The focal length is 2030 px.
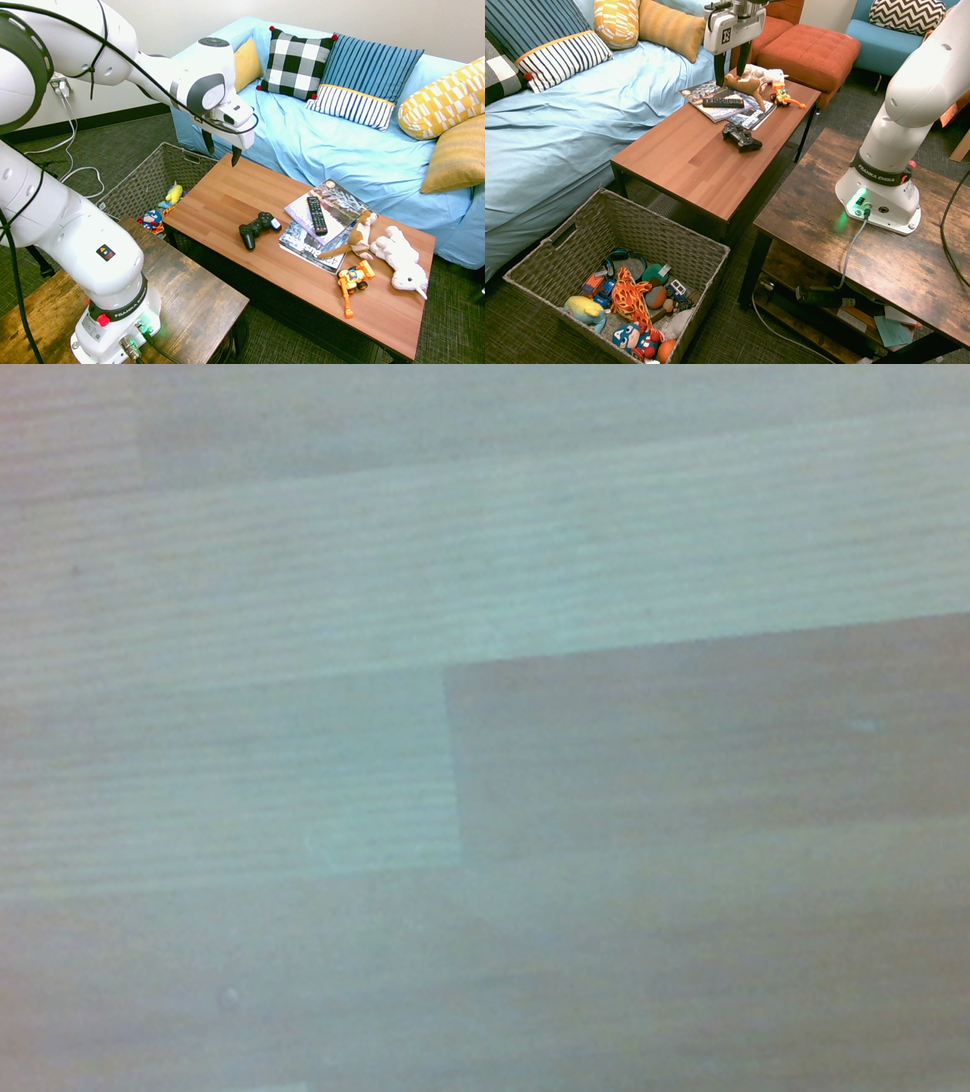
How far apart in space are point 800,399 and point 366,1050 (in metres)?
0.167

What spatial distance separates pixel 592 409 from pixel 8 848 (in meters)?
0.156

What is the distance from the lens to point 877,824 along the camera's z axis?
0.426 meters

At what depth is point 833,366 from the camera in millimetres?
433

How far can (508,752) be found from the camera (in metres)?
0.434

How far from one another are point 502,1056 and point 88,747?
0.362ft

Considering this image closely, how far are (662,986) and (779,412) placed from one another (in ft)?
0.410

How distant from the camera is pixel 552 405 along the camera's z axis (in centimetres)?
43.7

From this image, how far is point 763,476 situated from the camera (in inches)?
17.03

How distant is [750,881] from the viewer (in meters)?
0.428

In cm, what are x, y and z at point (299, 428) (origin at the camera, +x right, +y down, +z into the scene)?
(-4.0, -6.4, 44.1)

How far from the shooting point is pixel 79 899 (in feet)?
1.443

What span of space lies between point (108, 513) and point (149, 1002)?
0.346 ft

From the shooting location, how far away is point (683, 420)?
1.426ft

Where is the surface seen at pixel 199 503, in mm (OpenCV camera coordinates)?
(-61, -48, 442)

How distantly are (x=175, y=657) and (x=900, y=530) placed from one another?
0.516 feet

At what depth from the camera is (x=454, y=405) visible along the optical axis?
1.440ft

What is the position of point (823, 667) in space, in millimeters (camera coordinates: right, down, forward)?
(72, -13, 429)
